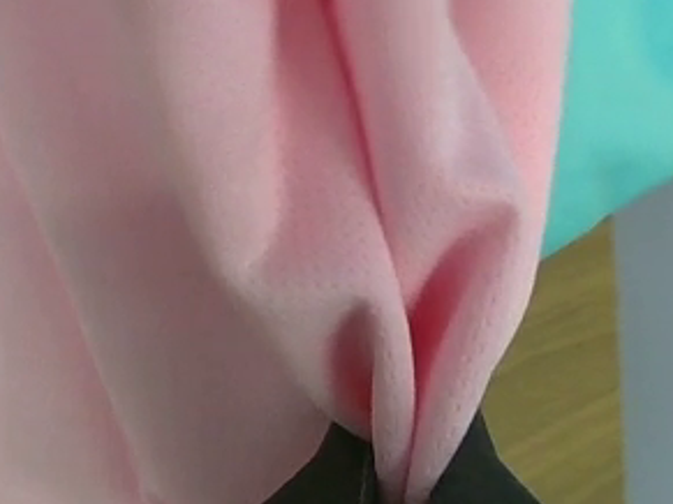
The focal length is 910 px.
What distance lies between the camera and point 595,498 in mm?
389

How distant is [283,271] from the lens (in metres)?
0.105

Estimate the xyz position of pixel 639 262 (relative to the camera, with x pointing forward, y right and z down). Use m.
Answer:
(0.409, 0.141, 0.005)

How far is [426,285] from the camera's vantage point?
0.106 m

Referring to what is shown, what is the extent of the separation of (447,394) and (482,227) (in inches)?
0.80

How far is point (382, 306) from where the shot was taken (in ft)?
0.334

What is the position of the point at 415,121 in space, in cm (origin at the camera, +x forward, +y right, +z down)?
(10.1, 0.9, -1.4)

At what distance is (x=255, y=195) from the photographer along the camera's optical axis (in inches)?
4.24

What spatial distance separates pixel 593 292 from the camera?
0.366 metres

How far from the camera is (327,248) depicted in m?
0.103

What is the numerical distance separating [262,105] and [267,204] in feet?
0.039

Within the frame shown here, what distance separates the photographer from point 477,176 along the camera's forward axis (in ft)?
0.333

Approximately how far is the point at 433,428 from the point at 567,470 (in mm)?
282

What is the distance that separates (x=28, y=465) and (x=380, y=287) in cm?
12.3
